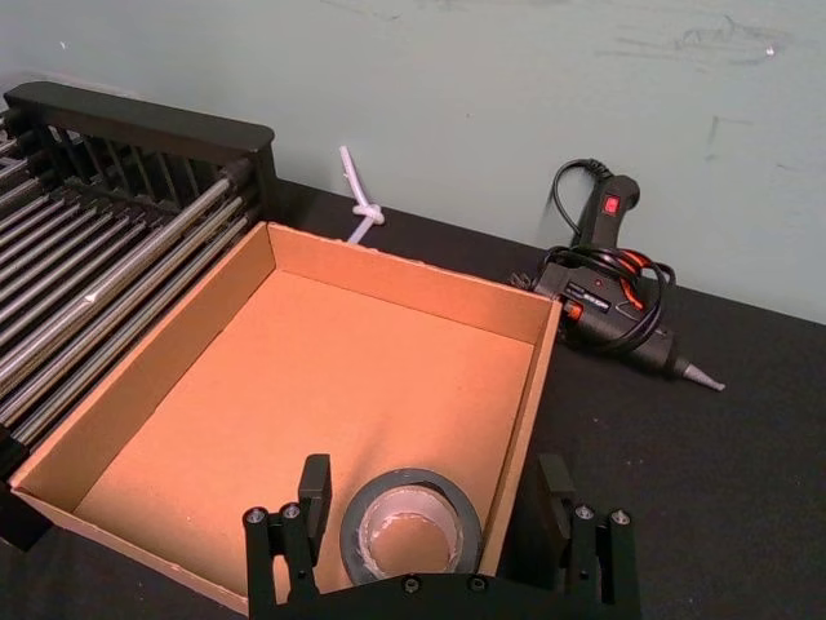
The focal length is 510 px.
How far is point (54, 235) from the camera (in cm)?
36.6
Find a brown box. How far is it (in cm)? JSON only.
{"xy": [371, 358], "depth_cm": 31.0}
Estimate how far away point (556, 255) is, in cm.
32.3
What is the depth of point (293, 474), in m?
0.257
